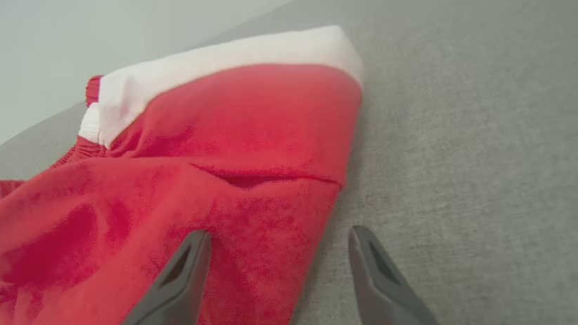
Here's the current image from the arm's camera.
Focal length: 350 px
Between the spot at pixel (375, 307) and the garment seen at (219, 158), the one that comes first in depth is the spot at pixel (375, 307).
The depth of the spot at pixel (469, 194) is 11.5cm.
The camera sees the spot at pixel (444, 204) at a depth of 11.6cm.
The spot at pixel (561, 2) sits 15.9cm from the camera.
The distance from the camera to the spot at pixel (64, 170) is 12.0cm.
Relative to the camera, the spot at pixel (501, 85) sits at a depth of 14.0cm.
The direct distance between the spot at pixel (469, 194) and the garment seen at (219, 158) works out to 8.4cm.
